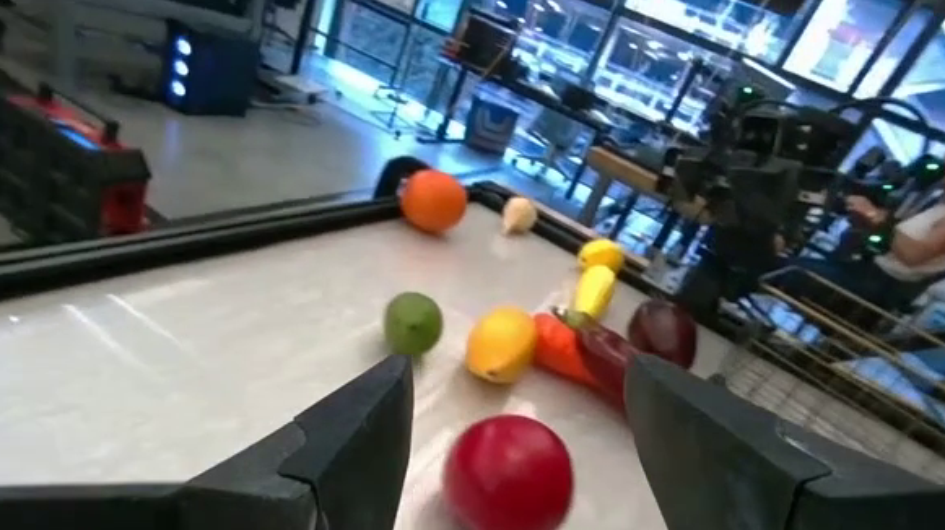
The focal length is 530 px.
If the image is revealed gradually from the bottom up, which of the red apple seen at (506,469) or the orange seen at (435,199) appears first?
the red apple
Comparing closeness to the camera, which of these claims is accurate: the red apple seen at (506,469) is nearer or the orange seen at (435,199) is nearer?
the red apple is nearer
